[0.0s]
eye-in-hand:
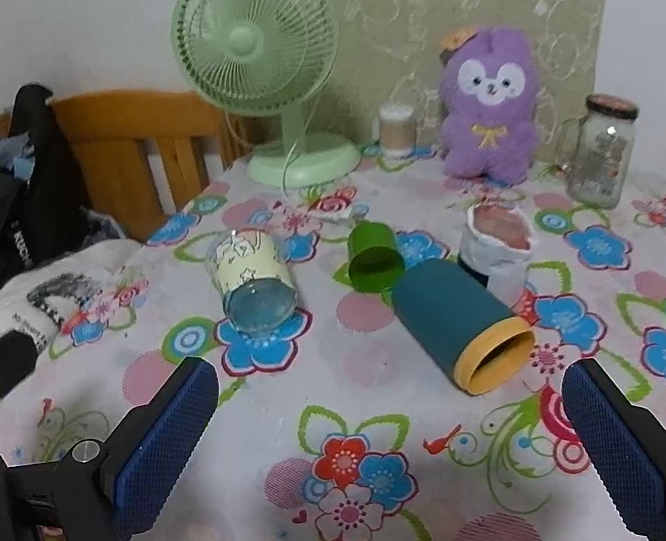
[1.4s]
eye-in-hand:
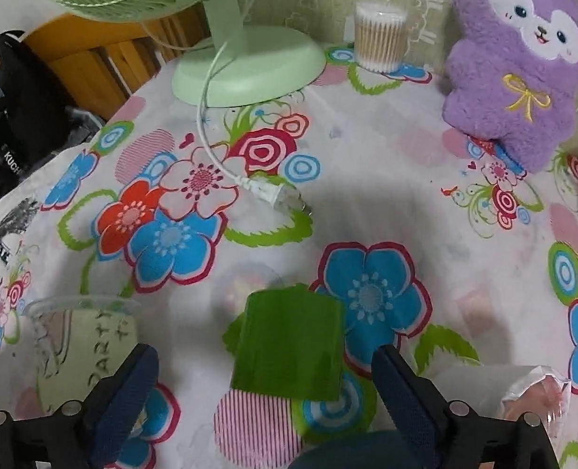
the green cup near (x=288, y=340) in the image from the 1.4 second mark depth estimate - 11.3cm.
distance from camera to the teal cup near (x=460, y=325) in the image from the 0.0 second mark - 27.2cm.
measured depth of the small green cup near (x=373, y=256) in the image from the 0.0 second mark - 38.0cm.
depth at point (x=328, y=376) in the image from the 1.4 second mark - 11.0cm.
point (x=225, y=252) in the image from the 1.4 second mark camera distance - 18.5cm.
